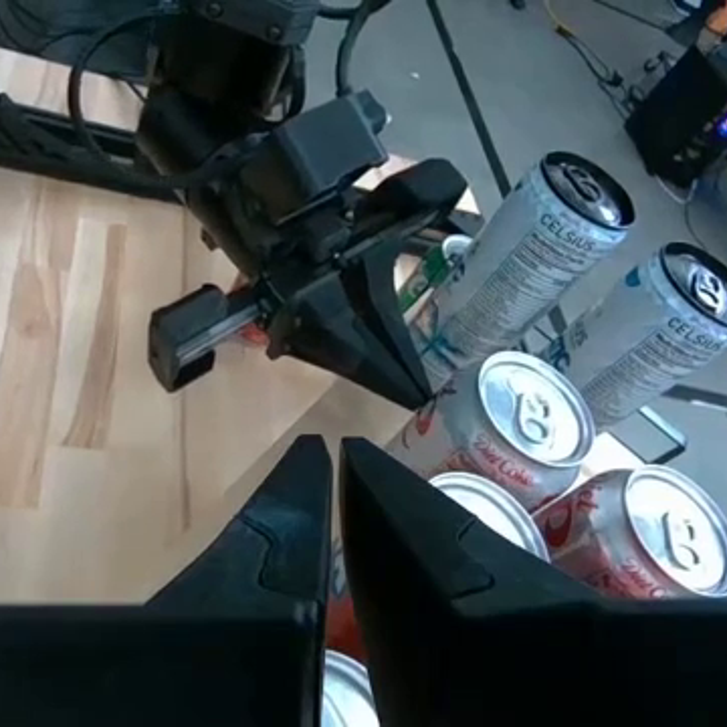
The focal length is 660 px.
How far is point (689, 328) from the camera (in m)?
0.294
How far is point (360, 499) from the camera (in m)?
0.088
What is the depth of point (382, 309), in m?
0.312
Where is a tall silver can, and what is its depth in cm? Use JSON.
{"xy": [560, 223], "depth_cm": 30.5}
